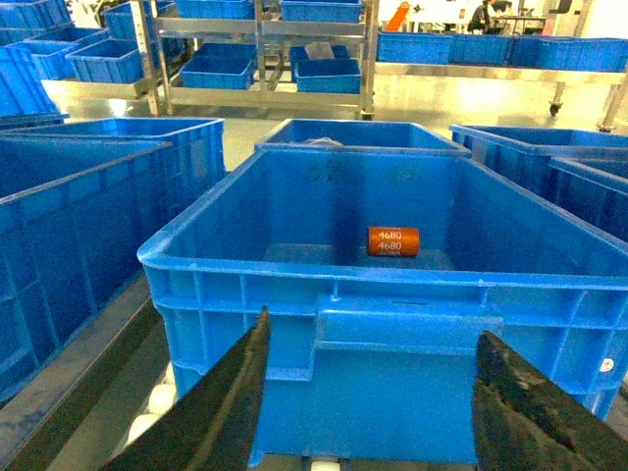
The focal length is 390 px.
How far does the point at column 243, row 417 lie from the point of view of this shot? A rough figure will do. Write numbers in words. eight centimetres
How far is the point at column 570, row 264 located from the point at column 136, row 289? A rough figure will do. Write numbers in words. forty-five centimetres
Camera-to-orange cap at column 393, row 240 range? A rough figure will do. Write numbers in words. fifty-nine centimetres
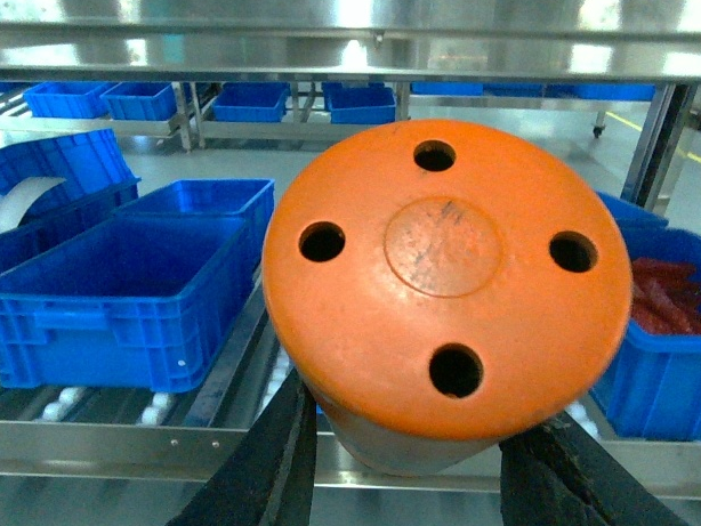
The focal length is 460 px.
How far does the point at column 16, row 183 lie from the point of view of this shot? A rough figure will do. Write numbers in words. one hundred two centimetres
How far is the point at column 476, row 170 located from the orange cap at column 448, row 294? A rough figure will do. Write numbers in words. two centimetres
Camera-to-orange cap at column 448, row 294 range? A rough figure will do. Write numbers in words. six centimetres
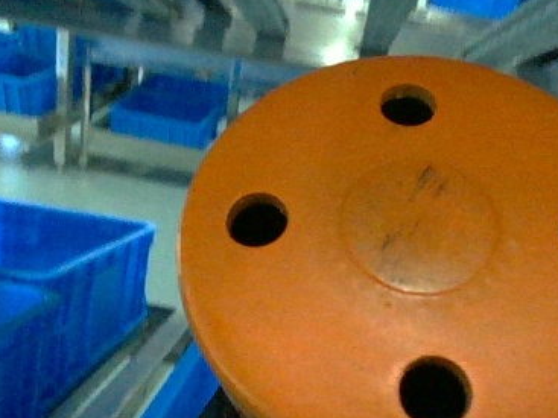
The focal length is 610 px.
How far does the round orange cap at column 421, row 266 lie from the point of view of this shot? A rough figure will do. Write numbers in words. six centimetres
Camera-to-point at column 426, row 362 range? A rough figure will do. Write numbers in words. six centimetres
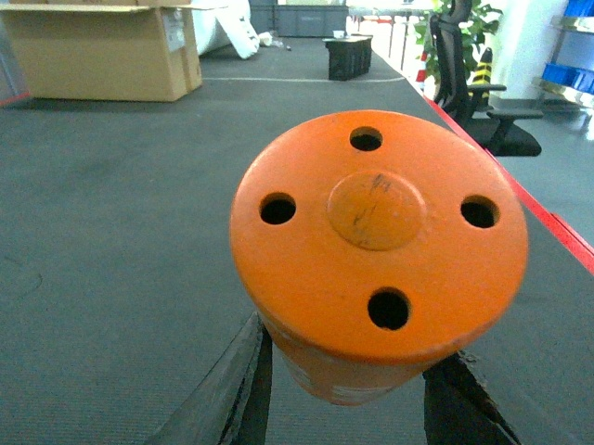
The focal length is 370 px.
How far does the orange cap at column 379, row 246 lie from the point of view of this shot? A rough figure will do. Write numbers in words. six centimetres
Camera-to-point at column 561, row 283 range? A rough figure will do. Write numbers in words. forty-three centimetres
